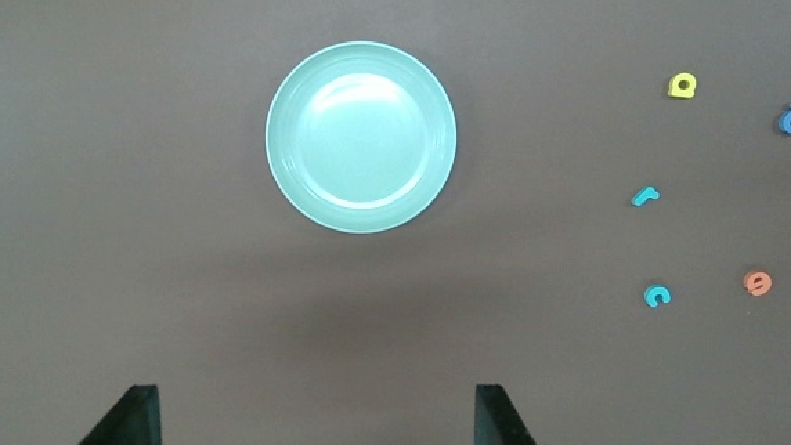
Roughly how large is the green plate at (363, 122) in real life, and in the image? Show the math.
True size ≈ 19.7 cm
Edges: (360, 42), (360, 232)
Apparent size = 232 − 42 = 190 px
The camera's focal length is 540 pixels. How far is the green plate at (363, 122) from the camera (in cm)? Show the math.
Depth = focal length × true size ÷ apparent size = 540 × 19.7 ÷ 190 = 56.0 cm
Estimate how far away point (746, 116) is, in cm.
56.2
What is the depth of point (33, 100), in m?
0.582
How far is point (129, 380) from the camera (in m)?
0.623
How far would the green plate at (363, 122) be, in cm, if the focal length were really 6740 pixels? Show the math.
Depth = focal length × true size ÷ apparent size = 6740 × 19.7 ÷ 190 = 698.8 cm
